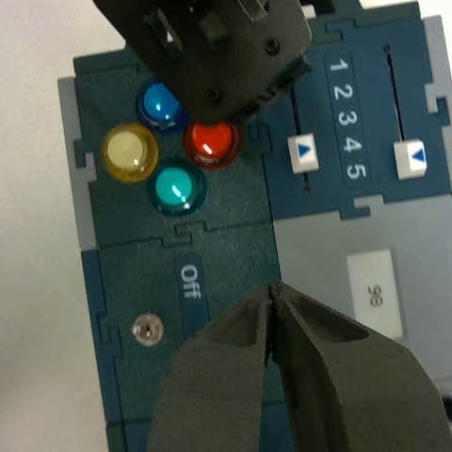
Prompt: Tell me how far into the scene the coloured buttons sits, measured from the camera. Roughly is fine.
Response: 9 inches.

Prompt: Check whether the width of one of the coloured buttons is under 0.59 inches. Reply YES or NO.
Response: NO.

